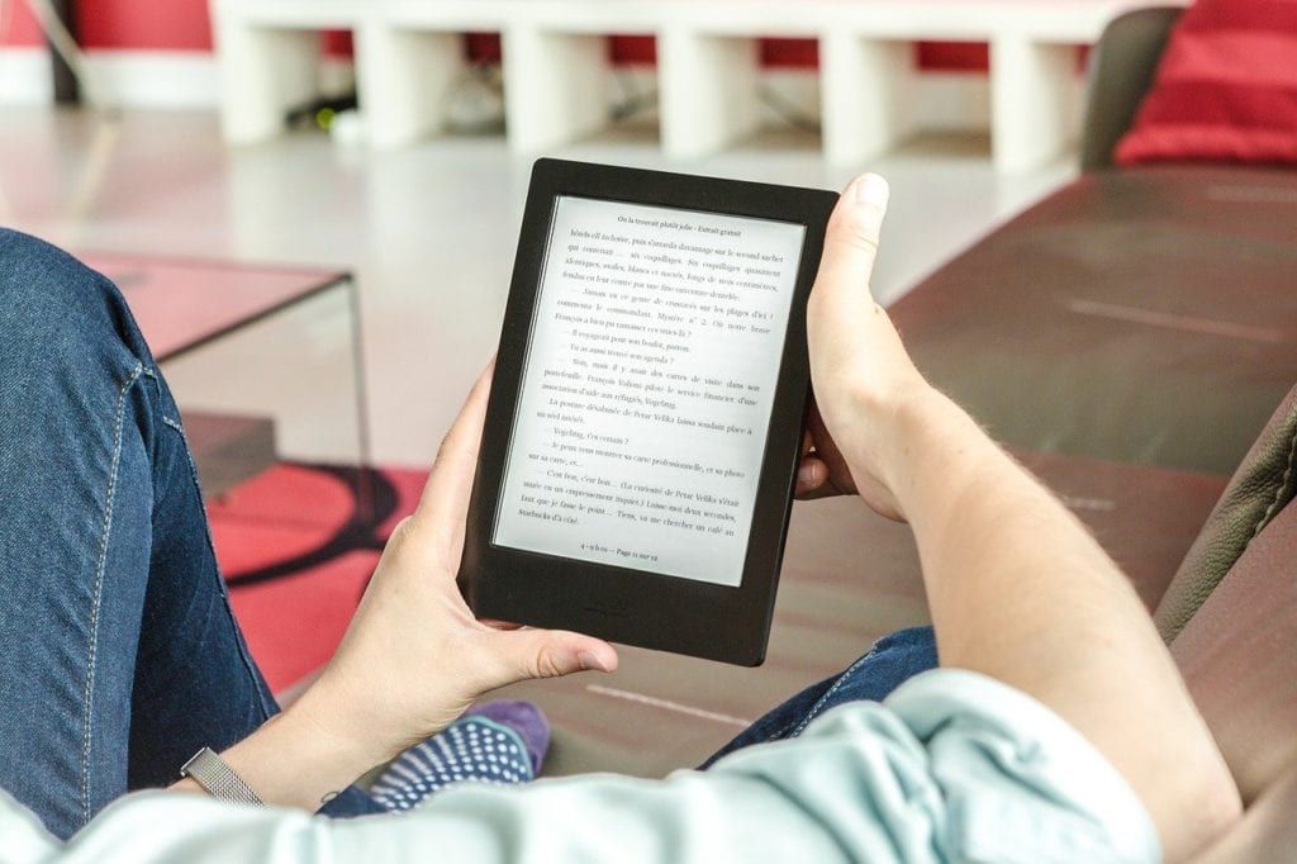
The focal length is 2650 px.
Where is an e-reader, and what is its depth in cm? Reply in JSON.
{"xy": [646, 409], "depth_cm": 96.3}
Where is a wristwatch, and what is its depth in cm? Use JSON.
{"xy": [218, 778], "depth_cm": 99.5}
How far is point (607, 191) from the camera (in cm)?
100.3
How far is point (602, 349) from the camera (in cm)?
97.3
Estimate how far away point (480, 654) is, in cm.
98.1
